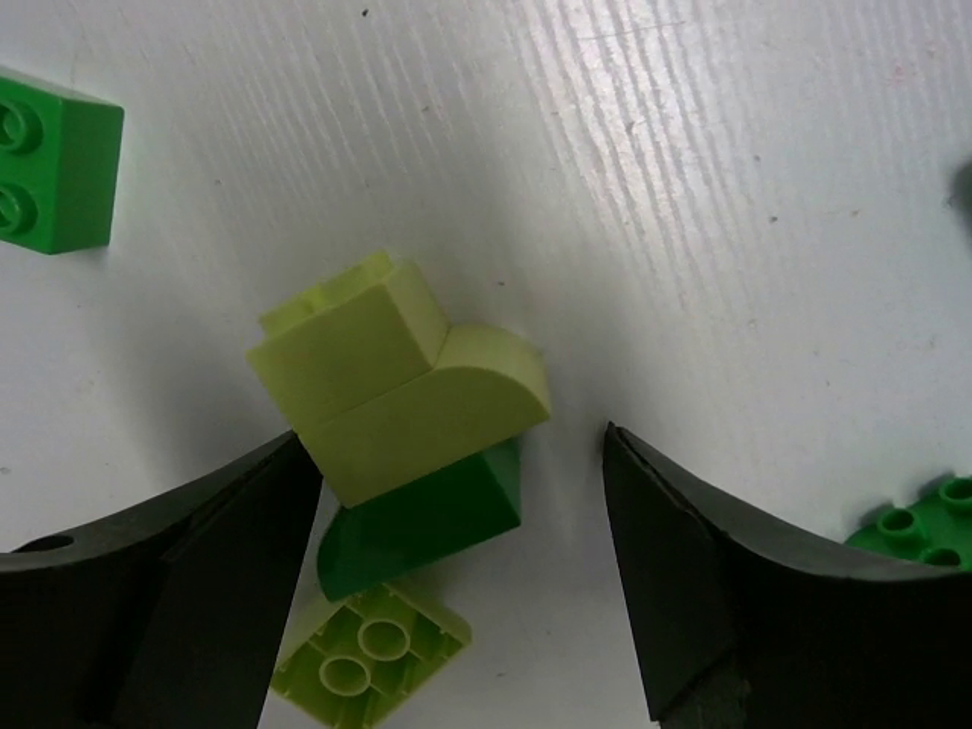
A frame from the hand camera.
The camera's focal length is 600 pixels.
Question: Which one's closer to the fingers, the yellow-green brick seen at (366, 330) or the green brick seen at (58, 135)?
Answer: The fingertips lie closer to one of the yellow-green brick seen at (366, 330) and the green brick seen at (58, 135): the yellow-green brick.

